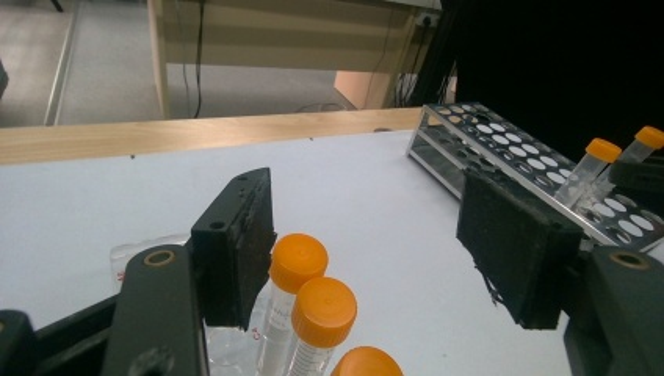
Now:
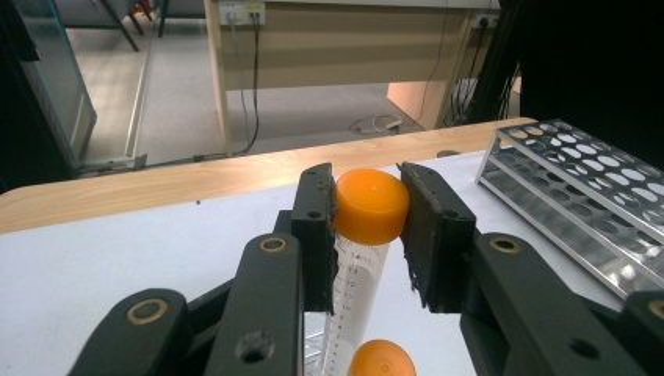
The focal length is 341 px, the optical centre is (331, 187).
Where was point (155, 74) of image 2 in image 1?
[84, 39]
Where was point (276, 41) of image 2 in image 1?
[222, 16]
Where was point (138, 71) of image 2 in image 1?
[62, 34]
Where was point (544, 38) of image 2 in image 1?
[478, 40]
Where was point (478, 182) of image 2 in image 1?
[408, 155]
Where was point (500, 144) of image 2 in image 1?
[428, 121]
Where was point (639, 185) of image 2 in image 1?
[533, 157]
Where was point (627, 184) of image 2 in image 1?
[524, 155]
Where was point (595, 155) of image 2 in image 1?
[504, 132]
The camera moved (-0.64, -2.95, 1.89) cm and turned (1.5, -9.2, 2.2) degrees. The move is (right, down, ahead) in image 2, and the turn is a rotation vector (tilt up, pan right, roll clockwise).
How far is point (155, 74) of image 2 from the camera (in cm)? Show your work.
In image 1: (84, 39)
Lens distortion: small
With the camera's turn undone = (84, 39) rotated by (-1.5, 9.2, -2.2) degrees = (157, 70)
Shift in y = 70 - 74 = -4 px, too small to triangulate
Depth by eye ≈ 245.7 cm
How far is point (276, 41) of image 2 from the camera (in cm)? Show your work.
In image 1: (222, 16)
Lens distortion: small
With the camera's turn undone = (222, 16) rotated by (-1.5, 9.2, -2.2) degrees = (275, 36)
Shift in y = 36 - 41 = -5 px, too small to triangulate
Depth by eye ≈ 137.6 cm
